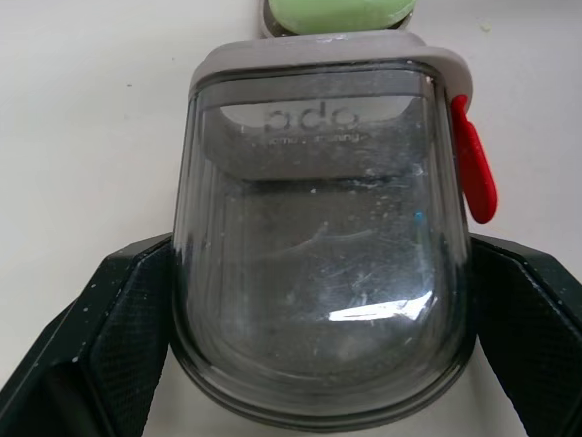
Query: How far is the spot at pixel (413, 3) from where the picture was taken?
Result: 13.1 cm
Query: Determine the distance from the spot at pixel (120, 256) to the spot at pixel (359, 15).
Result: 10.6 cm
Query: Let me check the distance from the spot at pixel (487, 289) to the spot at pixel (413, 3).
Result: 10.0 cm
